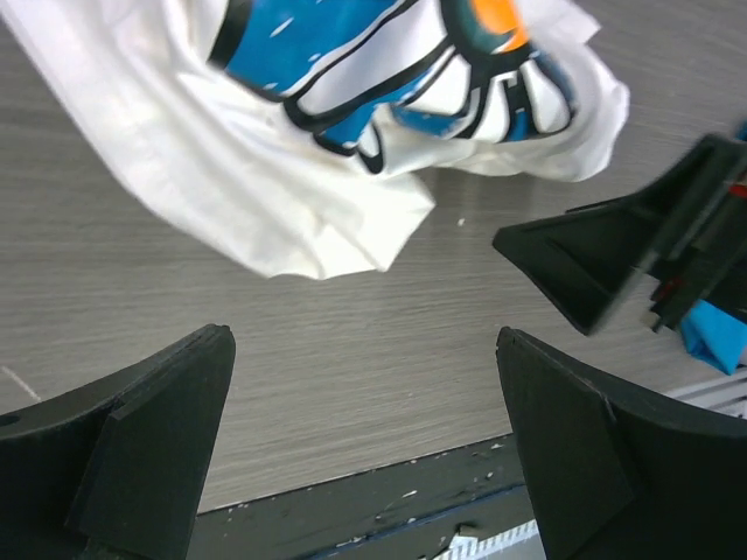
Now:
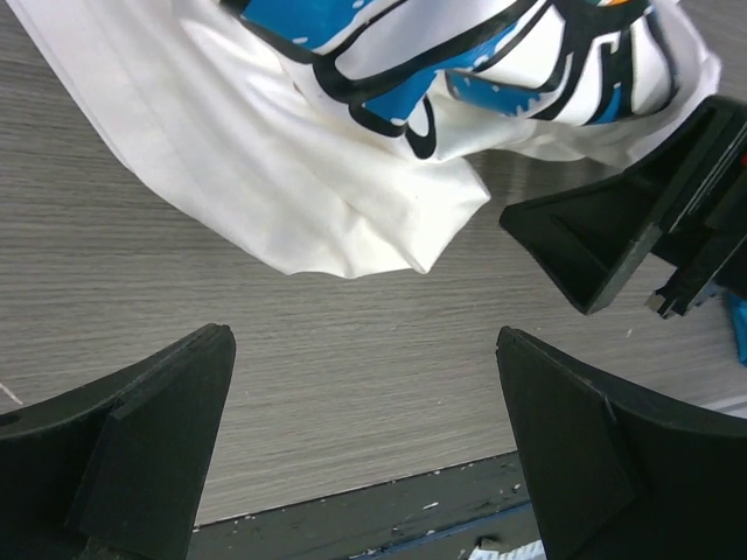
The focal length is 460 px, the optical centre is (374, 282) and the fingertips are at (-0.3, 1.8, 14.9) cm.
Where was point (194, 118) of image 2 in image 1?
[186, 150]
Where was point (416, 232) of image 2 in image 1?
[374, 236]
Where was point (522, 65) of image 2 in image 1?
[440, 98]
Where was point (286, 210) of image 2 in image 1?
[266, 223]
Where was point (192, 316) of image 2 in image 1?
[186, 319]
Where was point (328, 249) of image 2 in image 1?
[302, 253]
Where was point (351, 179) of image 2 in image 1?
[318, 193]
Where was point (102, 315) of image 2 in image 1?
[109, 319]
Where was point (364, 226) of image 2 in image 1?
[331, 233]
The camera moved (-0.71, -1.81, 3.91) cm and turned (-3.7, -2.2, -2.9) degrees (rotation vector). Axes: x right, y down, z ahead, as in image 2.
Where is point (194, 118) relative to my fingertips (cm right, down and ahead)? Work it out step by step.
Match in image 1: (186, 150)
Lens distortion: small
With the camera's turn undone = (186, 150) rotated by (3.7, 2.2, 2.9) degrees = (210, 110)
Shift in x = 210 − 194 = 16 px
Pixels from centre = 210 − 374 = -164 px
Depth = (focal length × move right − pixels from centre × move ahead) / shift = (460 × (-0.71) − (-164) × 3.91) / 16 = (-326.6 − (-641.24)) / 16 = 314.64 / 16 = 19.7 cm
Right of the camera ≈ -7.8 cm
Down from the camera ≈ -7.1 cm
Offset = (right, down, depth) − fingertips = (-7.8, -7.1, 19.7) − (-0.3, 1.8, 14.9) = (-7.5, -8.9, 4.8) cm
If I closed now, would that point be between the fingertips? no
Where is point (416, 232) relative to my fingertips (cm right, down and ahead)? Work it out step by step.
Match in image 1: (374, 236)
Lens distortion: small
With the camera's turn undone = (374, 236) rotated by (3.7, 2.2, 2.9) degrees = (395, 206)
Shift in y = 206 − 232 = -26 px
Pixels from centre = 206 − 282 = -76 px
Depth = (focal length × move down − pixels from centre × move ahead) / shift = (460 × (-1.81) − (-76) × 3.91) / (-26) = (-832.6 − (-297.16)) / (-26) = -535.44 / (-26) = 20.6 cm
Right of the camera = (x − centre x) × depth / focal length = (416 − 374) × 20.6 / 460 = 1.9 cm
Down from the camera = (y − centre y) × depth / focal length = (232 − 282) × 20.6 / 460 = -2.2 cm
Offset = (right, down, depth) − fingertips = (1.9, -2.2, 20.6) − (-0.3, 1.8, 14.9) = (2.2, -4.0, 5.7) cm
If I closed now, would that point be between the fingertips? no
